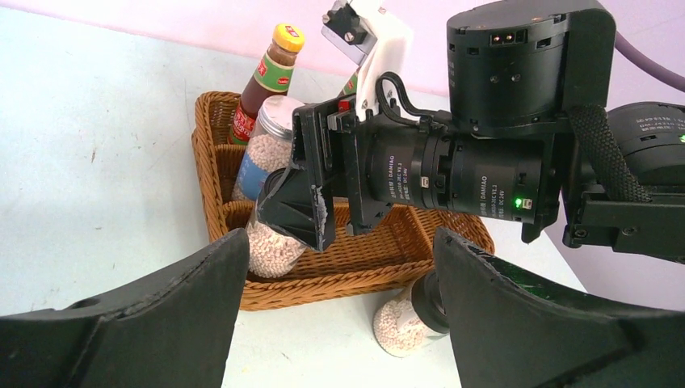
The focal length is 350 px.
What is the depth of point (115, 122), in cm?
44.1
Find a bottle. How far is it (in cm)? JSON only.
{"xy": [270, 81], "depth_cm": 38.6}
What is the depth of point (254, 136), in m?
0.351
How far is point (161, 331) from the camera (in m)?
0.077
